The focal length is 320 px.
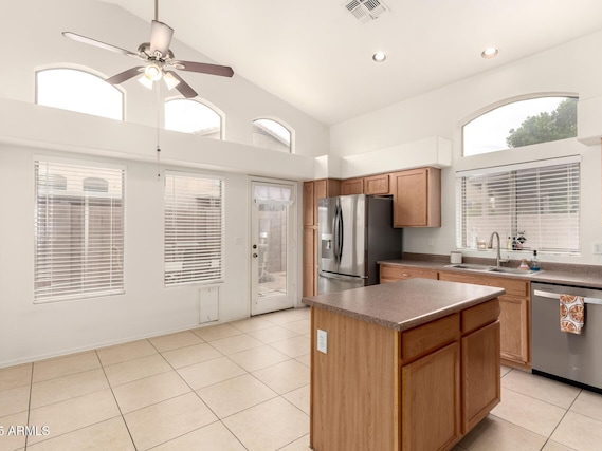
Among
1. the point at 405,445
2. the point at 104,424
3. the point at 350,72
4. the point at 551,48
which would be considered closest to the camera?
the point at 405,445

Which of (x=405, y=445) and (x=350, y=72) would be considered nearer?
(x=405, y=445)

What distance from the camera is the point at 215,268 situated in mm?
4938

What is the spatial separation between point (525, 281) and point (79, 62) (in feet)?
17.8

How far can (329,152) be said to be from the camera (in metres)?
6.29

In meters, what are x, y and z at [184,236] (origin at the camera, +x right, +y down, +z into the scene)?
(-1.65, 0.15, 4.65)

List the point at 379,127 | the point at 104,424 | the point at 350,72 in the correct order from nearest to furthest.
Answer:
1. the point at 104,424
2. the point at 350,72
3. the point at 379,127

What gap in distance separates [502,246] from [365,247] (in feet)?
5.63

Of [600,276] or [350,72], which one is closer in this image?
[600,276]

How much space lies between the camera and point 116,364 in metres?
3.49

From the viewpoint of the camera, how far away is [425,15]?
3.32 m

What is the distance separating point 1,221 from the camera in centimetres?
345

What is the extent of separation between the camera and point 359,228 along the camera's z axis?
15.1 ft

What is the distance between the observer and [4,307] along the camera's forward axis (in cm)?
348

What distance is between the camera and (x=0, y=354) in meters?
3.46

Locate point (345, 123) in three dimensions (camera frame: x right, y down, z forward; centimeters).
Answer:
(84, -191, 596)

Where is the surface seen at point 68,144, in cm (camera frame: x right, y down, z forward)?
(-247, -87, 353)

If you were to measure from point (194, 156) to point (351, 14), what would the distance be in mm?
2551

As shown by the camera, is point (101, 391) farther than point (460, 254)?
No

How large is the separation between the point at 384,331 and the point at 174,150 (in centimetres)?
359

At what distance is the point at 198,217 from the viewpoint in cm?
477

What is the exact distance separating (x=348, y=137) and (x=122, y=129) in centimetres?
365

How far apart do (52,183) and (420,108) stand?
193 inches
